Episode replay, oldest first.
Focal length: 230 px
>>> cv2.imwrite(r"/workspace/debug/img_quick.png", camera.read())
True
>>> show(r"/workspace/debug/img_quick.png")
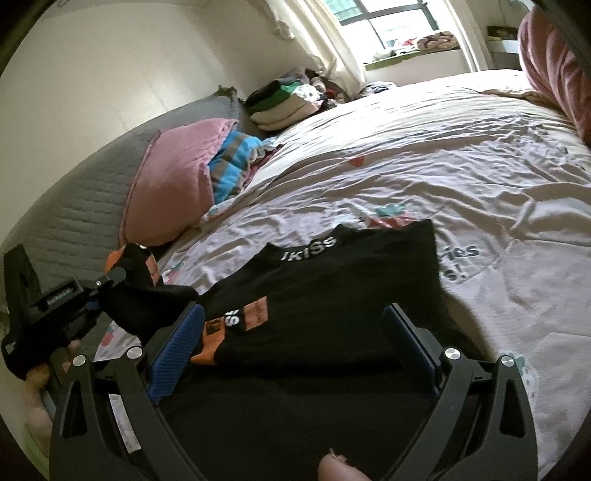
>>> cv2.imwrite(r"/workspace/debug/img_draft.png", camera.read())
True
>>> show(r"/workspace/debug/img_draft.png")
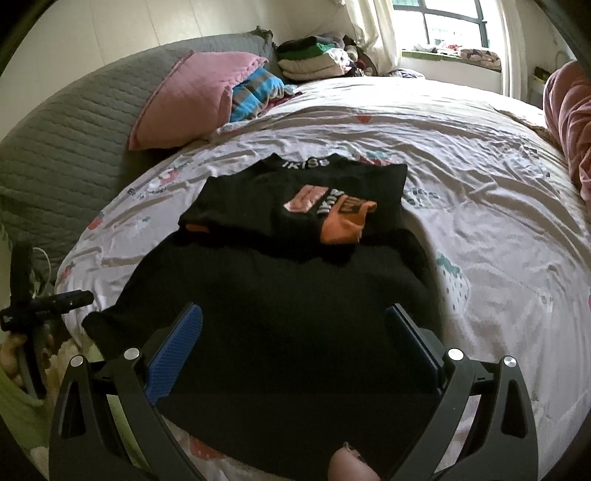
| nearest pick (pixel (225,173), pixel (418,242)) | pixel (418,242) |
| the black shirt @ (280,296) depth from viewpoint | 22.9 cm |
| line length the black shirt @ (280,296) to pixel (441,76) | 289.4 cm |
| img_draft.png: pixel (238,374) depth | 17.6 cm |
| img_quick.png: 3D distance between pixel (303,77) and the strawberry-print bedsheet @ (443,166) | 194.8 cm |
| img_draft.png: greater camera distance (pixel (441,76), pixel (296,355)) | pixel (441,76) |
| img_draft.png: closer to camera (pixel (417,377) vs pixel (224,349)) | pixel (417,377) |
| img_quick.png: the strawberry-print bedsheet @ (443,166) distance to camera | 34.1 cm |
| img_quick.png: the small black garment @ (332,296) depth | 27.5 cm |
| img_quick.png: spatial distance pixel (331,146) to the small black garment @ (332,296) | 63.1 cm |
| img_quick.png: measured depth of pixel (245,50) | 196.3 cm |
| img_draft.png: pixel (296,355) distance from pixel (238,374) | 5.6 cm |
